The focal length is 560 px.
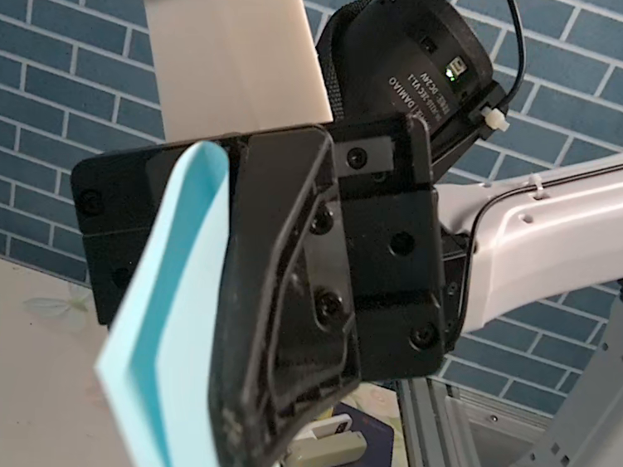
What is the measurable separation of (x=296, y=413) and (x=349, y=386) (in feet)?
0.085

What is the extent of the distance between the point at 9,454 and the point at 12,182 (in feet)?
1.143

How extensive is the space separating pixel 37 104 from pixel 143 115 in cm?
13.9

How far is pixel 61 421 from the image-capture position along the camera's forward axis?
22.15 inches

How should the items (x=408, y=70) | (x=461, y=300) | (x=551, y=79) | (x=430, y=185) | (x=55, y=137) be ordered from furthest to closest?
(x=55, y=137) → (x=551, y=79) → (x=461, y=300) → (x=408, y=70) → (x=430, y=185)

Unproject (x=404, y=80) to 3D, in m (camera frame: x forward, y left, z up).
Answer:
(0.212, -0.034, 0.055)

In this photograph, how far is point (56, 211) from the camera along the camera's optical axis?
731mm

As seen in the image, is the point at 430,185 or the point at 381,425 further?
the point at 381,425

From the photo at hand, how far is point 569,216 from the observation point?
294 mm

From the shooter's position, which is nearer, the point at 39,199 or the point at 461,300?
the point at 461,300

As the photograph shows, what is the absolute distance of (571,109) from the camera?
0.651 meters

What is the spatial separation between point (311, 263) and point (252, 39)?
0.172ft

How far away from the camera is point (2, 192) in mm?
720

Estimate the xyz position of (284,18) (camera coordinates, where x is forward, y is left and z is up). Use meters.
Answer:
(0.130, 0.007, 0.048)

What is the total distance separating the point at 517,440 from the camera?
0.800 m

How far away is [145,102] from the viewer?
658mm

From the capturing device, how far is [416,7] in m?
0.216
